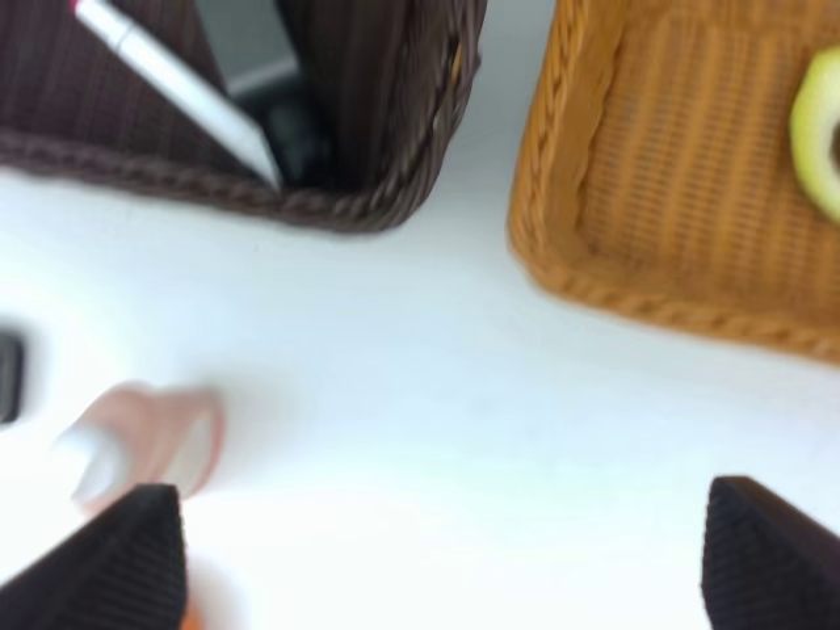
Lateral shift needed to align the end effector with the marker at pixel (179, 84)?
12 cm to the left
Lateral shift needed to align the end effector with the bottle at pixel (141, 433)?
11 cm to the left
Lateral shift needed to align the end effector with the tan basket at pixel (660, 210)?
11 cm to the right
